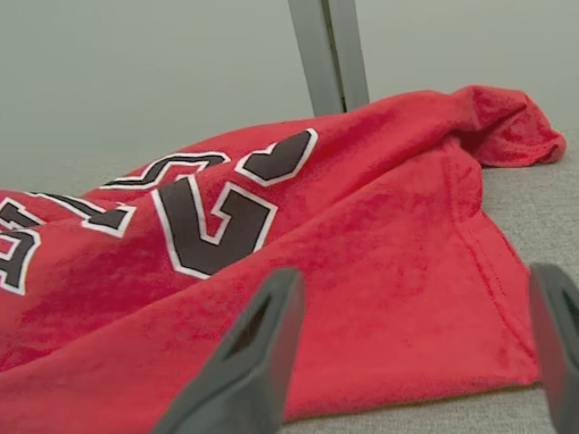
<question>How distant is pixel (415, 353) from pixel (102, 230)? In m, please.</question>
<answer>Just about 0.132 metres.</answer>
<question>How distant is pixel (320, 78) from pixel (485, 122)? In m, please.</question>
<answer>Just about 0.430 metres.</answer>
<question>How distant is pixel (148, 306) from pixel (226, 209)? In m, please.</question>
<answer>Just about 0.055 metres.</answer>
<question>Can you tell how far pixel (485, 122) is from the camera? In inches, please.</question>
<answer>It's roughly 12.1 inches from the lens.</answer>
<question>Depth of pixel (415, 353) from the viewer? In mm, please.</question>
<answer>It's about 205 millimetres away.</answer>
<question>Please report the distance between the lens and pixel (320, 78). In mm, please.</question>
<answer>It's roughly 715 millimetres from the lens.</answer>
